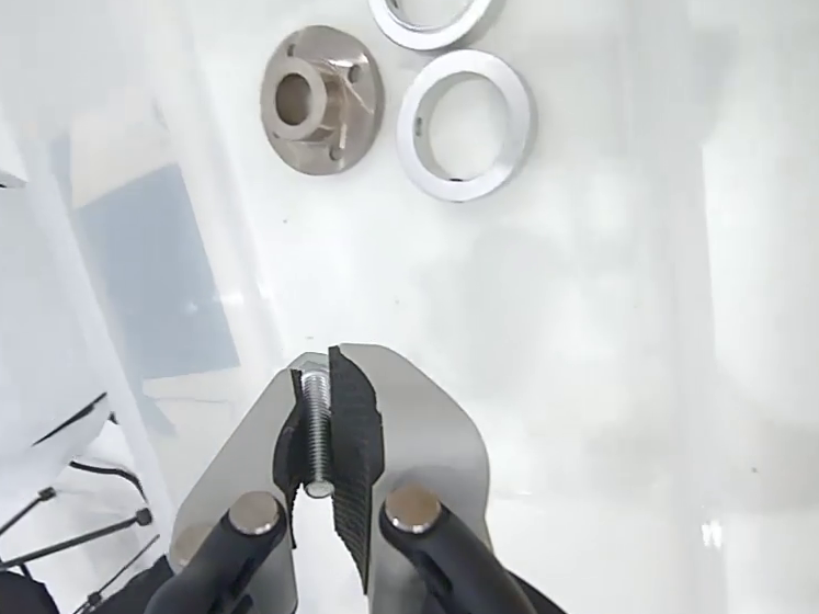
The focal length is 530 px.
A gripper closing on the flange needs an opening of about 5 centimetres.
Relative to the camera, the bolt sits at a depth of 12 centimetres.
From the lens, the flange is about 19 centimetres away.
